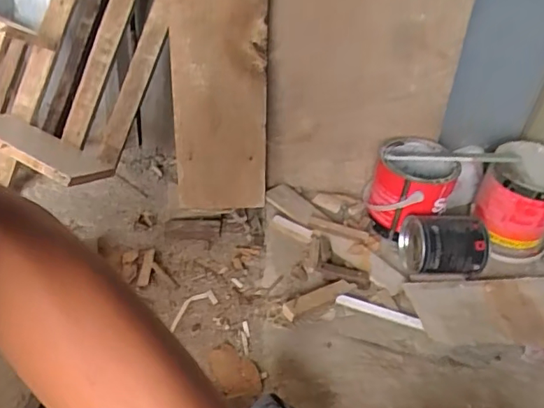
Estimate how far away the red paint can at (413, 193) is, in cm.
104.8
